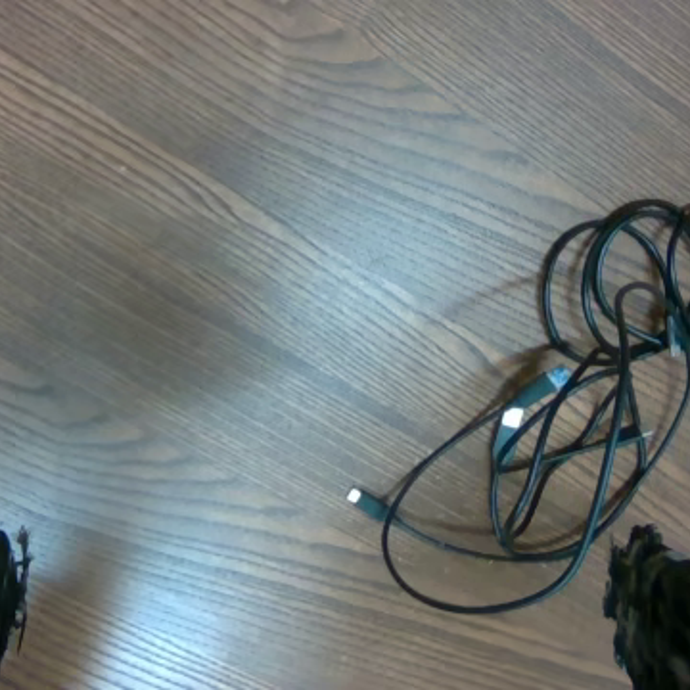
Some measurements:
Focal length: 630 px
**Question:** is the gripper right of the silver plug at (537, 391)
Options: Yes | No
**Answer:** No

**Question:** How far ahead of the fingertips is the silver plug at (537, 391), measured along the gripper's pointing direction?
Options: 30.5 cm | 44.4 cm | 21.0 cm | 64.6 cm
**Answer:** 30.5 cm

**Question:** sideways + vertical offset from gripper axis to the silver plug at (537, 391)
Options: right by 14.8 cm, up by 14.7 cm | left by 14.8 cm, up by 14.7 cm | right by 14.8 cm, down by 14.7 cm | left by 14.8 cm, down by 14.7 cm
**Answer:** right by 14.8 cm, down by 14.7 cm

